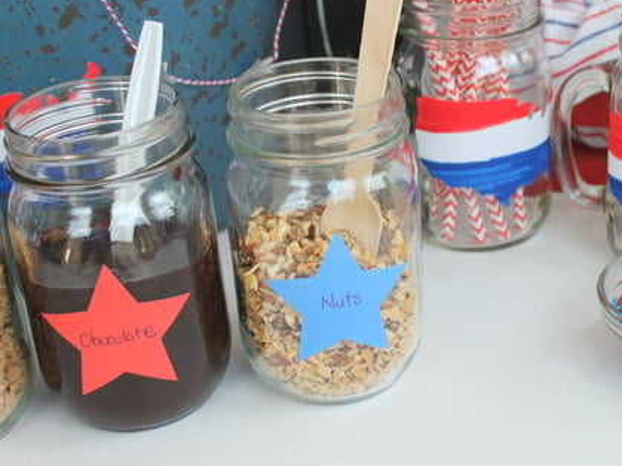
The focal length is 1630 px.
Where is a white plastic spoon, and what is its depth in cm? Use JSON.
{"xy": [134, 119], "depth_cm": 67.7}
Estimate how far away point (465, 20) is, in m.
0.797
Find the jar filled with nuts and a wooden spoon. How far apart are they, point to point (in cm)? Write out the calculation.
Jar filled with nuts: pixel (322, 230), depth ≈ 69.3 cm
Wooden spoon: pixel (367, 97), depth ≈ 69.3 cm
Difference across the image ≈ 6.0 cm
Depth difference = 69.3 − 69.3 = 0.0 cm
Distance = √(difference across the image² + depth difference²) = √(6.0² + 0.0²) = 6.0 cm
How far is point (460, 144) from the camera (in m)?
0.811
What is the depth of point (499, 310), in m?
0.787
